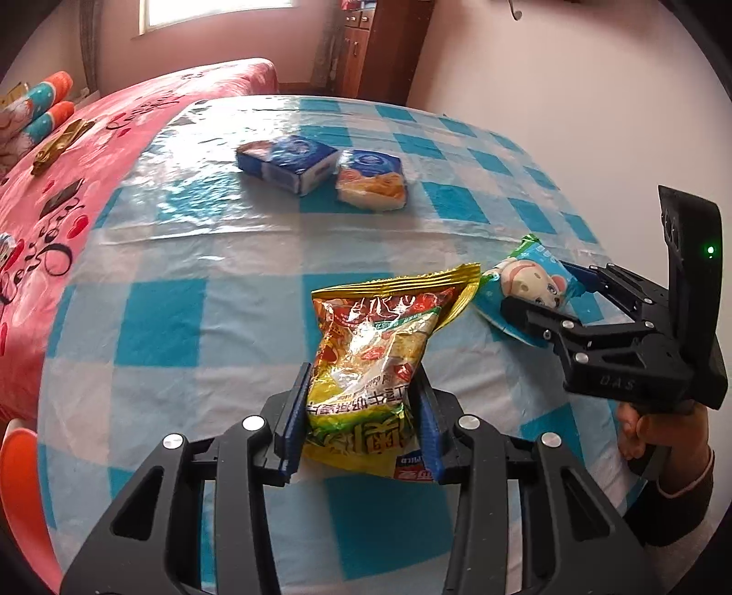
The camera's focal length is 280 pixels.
Operator: With the yellow-green snack bag located at [375, 362] as zero, what's the depth of the blue checked table located at [183, 284]? (in centimetres)
Robot: 4.3 cm.
Operator: How far into the scene is pixel [144, 221], counting from the camera? (in centimetres)
Robot: 16.1 cm.
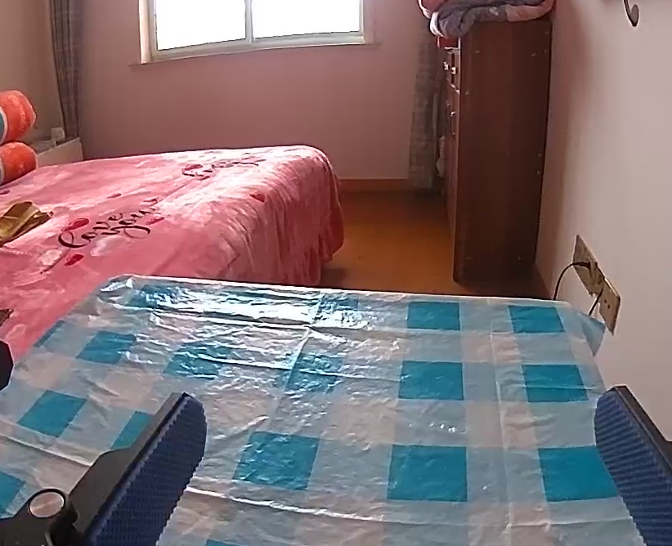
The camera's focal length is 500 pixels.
Operator: With pixel [453, 322] as zero, what's the depth of pixel [139, 118]? (in centimetres)
Robot: 242.0 cm.
Operator: How far into the scene is pixel [172, 34], counting from the camera? (in centimetres)
Robot: 282.1 cm.
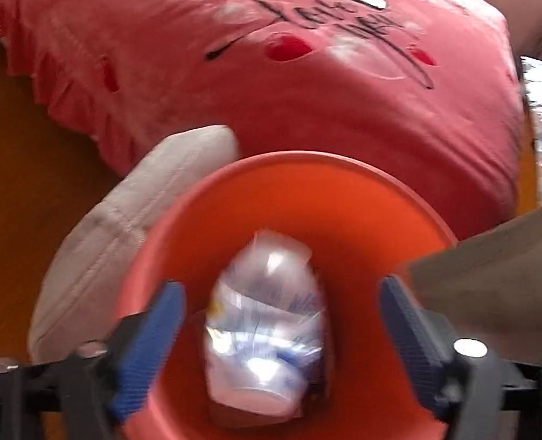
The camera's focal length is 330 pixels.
Operator: With pixel [213, 200] as zero, what's the depth of pixel [70, 9]? (in centimetres)
Robot: 23.5 cm.
Operator: How far into the scene is pixel [241, 144], counting from the camera? (in centimetres)
Robot: 34.5 cm.
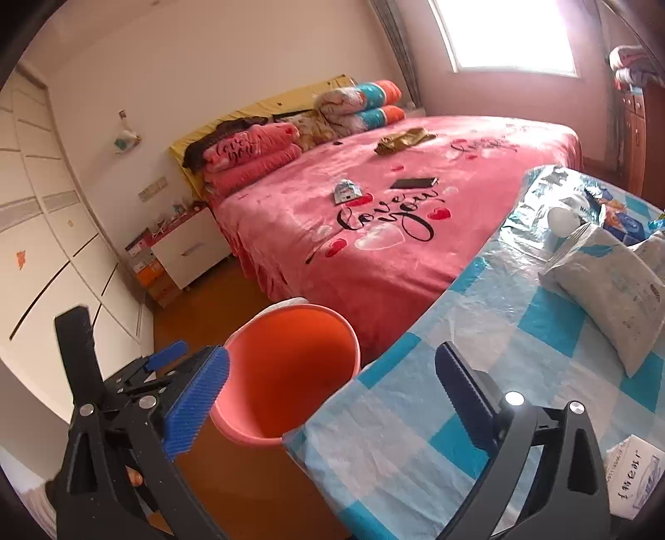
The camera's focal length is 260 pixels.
Operator: With the checked table located at [415, 435] as zero, what's the depth of the bucket located at [290, 361]? (in centimetres)
Robot: 29.4 cm.
Operator: How far into the scene is pixel [300, 57], counting from the camera? (in centimetres)
Robot: 181.0 cm.
